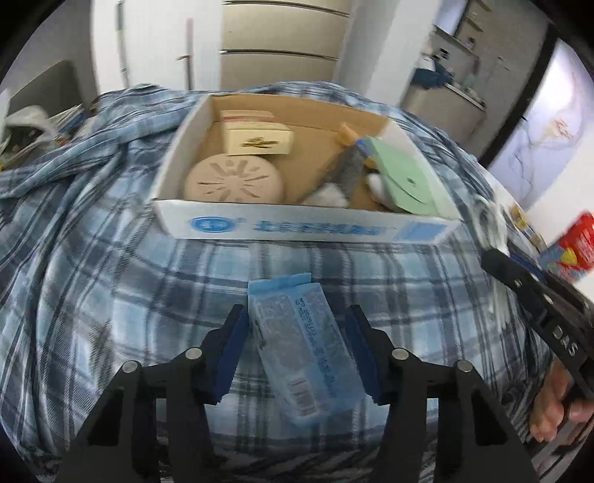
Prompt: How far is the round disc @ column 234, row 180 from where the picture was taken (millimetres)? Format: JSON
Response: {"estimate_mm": 167}

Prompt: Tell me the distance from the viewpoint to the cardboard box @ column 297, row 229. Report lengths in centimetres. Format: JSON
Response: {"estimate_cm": 15.0}

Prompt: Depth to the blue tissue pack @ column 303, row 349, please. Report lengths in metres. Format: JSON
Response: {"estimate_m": 0.100}

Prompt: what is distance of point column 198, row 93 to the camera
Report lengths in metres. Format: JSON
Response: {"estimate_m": 0.282}

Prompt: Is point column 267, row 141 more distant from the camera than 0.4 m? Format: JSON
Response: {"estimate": false}

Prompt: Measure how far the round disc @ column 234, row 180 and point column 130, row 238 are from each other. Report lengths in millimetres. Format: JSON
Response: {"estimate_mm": 90}

